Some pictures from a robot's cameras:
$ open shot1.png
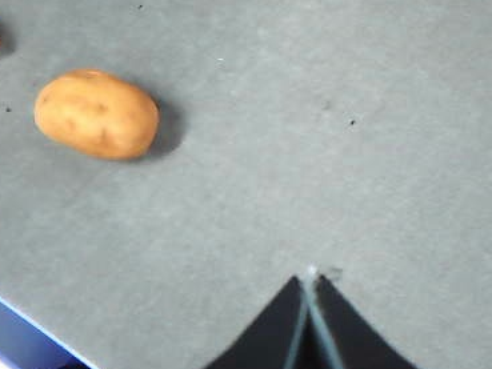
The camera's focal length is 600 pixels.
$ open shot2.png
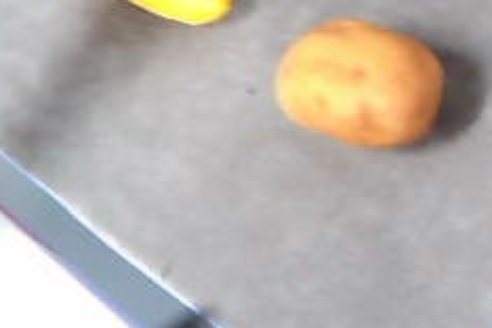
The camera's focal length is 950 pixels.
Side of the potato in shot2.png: right.
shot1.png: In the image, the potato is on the left.
